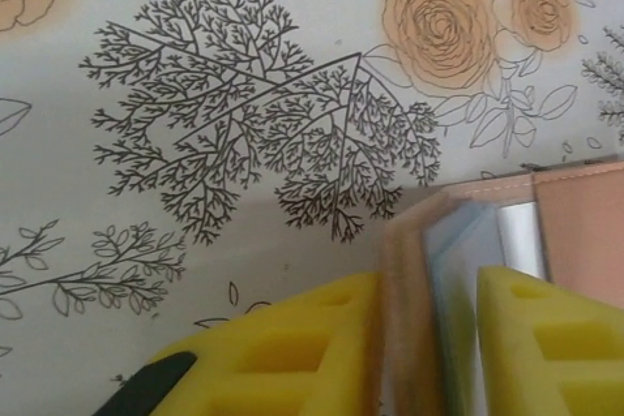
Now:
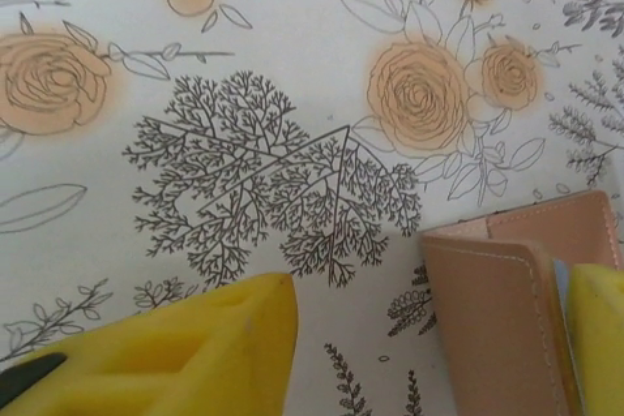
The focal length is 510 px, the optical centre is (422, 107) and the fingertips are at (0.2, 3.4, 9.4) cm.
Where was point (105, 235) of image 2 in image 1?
[54, 166]
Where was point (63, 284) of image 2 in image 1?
[2, 225]
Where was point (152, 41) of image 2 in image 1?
out of view
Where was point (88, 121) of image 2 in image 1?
[34, 22]
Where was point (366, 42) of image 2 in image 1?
out of view
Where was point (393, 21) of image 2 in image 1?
out of view
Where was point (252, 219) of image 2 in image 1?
[242, 157]
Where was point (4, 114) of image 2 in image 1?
out of view
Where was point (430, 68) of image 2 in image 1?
out of view
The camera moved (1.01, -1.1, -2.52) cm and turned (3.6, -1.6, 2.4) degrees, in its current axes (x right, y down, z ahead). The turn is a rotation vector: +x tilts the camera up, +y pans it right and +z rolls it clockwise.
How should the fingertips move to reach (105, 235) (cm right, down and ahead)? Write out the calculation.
In image 1: (54, 166)
Lens distortion: small
Without the rotation = (54, 166) rotated by (-3.6, 1.6, -2.4) degrees = (75, 212)
Shift in x = 75 - 105 = -30 px
Pixels from centre = 75 - 422 = -347 px
Depth = (focal length * move right - pixels from centre * move ahead) / shift = (510 * 1.01 - (-347) * (-2.52)) / (-30) = (515.1 - 874.44) / (-30) = -359.34 / (-30) = 12.0 cm
Right of the camera = (x - centre x) * depth / focal length = (105 - 422) * 12.0 / 510 = -7.5 cm
Down from the camera = (y - centre y) * depth / focal length = (235 - 107) * 12.0 / 510 = 3.0 cm
Offset = (right, down, depth) - fingertips = (-7.5, 3.0, 12.0) - (0.2, 3.4, 9.4) = (-7.7, -0.4, 2.6) cm
Between the fingers? no
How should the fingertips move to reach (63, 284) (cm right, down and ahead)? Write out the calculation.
In image 1: (2, 225)
Lens distortion: small
Without the rotation = (2, 225) rotated by (-3.6, 1.6, -2.4) degrees = (24, 274)
Shift in x = 24 - 63 = -39 px
Pixels from centre = 24 - 422 = -398 px
Depth = (focal length * move right - pixels from centre * move ahead) / shift = (510 * 1.01 - (-398) * (-2.52)) / (-39) = (515.1 - 1002.96) / (-39) = -487.86 / (-39) = 12.5 cm
Right of the camera = (x - centre x) * depth / focal length = (63 - 422) * 12.5 / 510 = -8.8 cm
Down from the camera = (y - centre y) * depth / focal length = (284 - 107) * 12.5 / 510 = 4.3 cm
Offset = (right, down, depth) - fingertips = (-8.8, 4.3, 12.5) - (0.2, 3.4, 9.4) = (-9.0, 0.9, 3.1) cm
Between the fingers? no
